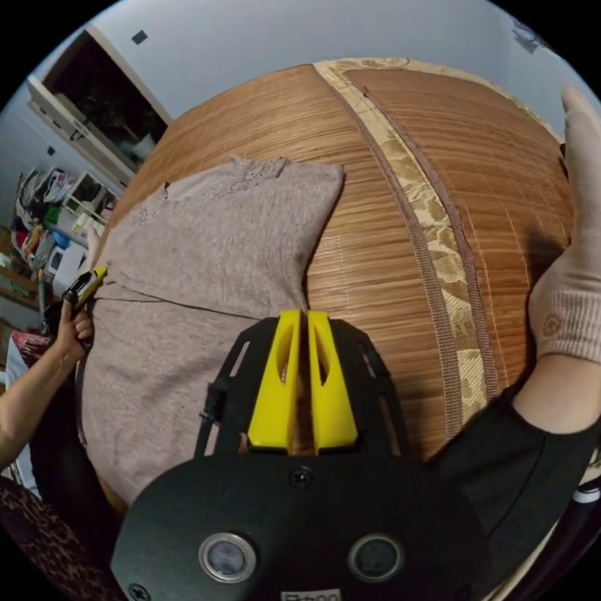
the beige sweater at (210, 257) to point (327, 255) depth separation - 4.6 centimetres
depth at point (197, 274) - 26.2 centimetres
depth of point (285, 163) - 29.4 centimetres
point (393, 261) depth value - 19.3 centimetres
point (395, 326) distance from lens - 17.2 centimetres
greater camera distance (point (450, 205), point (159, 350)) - point (159, 350)
